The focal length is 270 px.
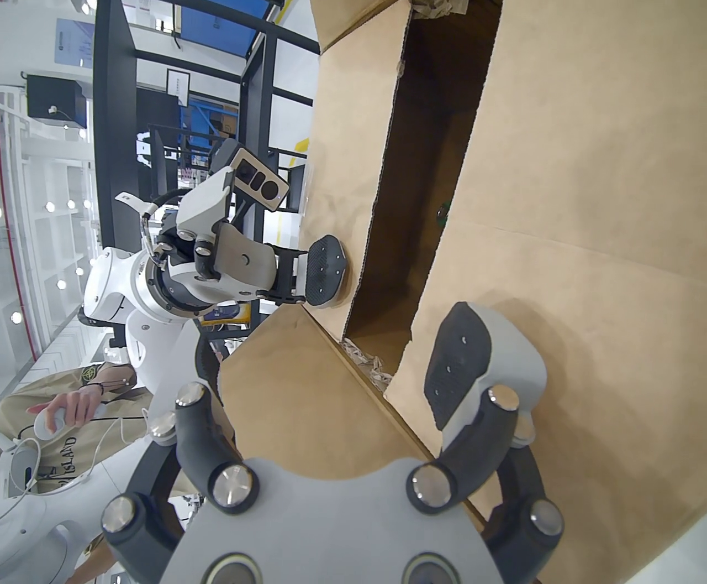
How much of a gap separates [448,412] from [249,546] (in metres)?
0.063

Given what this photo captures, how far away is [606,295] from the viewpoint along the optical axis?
7.3cm

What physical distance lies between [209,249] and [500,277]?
0.491ft

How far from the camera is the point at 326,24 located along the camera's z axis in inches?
8.07

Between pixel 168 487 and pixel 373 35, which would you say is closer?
pixel 168 487

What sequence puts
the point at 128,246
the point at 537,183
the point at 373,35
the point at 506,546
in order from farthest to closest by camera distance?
the point at 128,246 → the point at 373,35 → the point at 537,183 → the point at 506,546

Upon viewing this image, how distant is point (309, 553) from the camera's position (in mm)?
49

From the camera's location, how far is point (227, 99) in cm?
284.7

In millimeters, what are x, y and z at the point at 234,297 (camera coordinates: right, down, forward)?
(-91, 5, 215)

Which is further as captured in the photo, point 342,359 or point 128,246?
point 128,246

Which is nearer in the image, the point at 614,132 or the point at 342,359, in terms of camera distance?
the point at 614,132

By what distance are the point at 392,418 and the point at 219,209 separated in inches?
6.02

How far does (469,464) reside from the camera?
0.062 m

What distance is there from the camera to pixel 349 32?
7.50 inches

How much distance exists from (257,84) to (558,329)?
839 mm

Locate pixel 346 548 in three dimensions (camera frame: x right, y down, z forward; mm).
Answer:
(0, 49, 50)

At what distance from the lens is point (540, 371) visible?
7.8 centimetres

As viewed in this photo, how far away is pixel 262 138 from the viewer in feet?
2.112

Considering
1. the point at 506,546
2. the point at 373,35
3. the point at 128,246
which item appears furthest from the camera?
the point at 128,246

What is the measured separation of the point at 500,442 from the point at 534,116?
10.1 centimetres

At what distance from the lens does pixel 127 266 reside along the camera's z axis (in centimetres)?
24.0

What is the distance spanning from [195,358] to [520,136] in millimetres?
139

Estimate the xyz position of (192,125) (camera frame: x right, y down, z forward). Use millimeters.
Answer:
(-1642, -1757, 2725)
